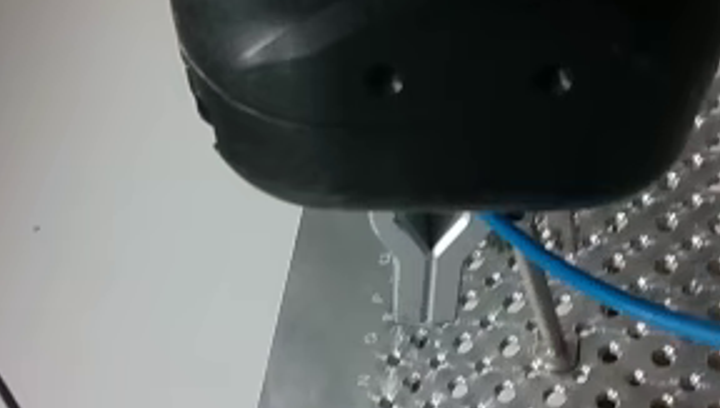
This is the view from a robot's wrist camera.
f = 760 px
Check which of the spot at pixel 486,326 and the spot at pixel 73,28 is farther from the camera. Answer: The spot at pixel 73,28
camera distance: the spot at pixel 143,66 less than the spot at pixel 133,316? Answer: No
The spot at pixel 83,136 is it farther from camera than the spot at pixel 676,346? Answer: Yes
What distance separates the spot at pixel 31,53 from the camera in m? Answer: 1.73 m
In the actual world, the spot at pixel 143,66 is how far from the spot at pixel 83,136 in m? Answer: 0.19 m
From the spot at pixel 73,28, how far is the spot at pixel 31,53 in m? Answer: 0.11 m
